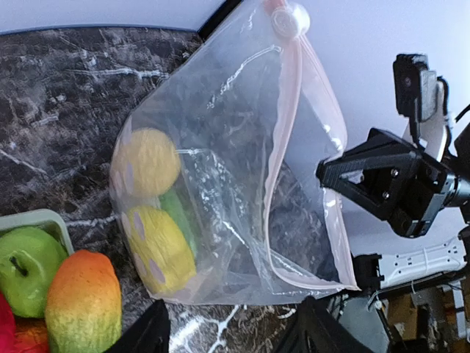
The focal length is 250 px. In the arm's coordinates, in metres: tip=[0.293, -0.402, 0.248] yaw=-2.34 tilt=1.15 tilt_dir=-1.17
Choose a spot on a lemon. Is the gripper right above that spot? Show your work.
Lemon: at (164, 257)
Where the gripper would land: (104, 310)
Gap right in the image ≈ 0.024 m
Gap up in the image ≈ 0.053 m
Image right, in the arm's axes = (cos(yaw), sin(yaw)) = (cos(-2.34), sin(-2.34)) = (-0.696, -0.718)
Image up, in the arm's axes = (-sin(yaw), cos(yaw)) = (0.718, -0.696)
Move = gap right · image right + gap up · image up = 0.024 · (-0.696, -0.718) + 0.053 · (0.718, -0.696) = (0.021, -0.054) m
Target = tip + move = (0.293, -0.402) + (0.021, -0.054) = (0.314, -0.456) m
Length of the move = √(0.021² + (-0.054)²) = 0.058 m
Lined up (within 0.02 m)? 0.058 ≥ 0.02, so no
